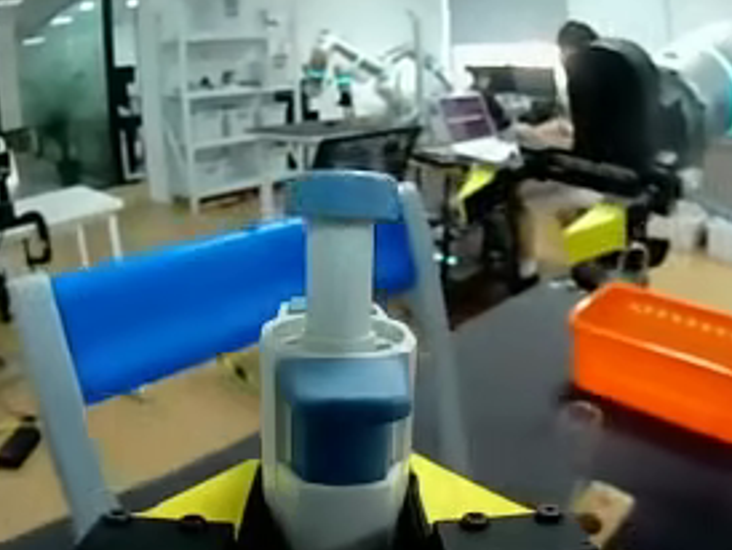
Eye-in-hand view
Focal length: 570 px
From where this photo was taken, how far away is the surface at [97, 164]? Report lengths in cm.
~544.6 centimeters.
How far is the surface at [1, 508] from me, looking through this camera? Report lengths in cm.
~134.0 centimeters.
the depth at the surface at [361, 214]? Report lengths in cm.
~9.4 centimeters.
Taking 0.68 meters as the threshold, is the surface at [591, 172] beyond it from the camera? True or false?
False.
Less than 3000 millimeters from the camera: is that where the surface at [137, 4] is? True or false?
False.
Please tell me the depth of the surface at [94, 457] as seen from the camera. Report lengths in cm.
~26.5 centimeters.
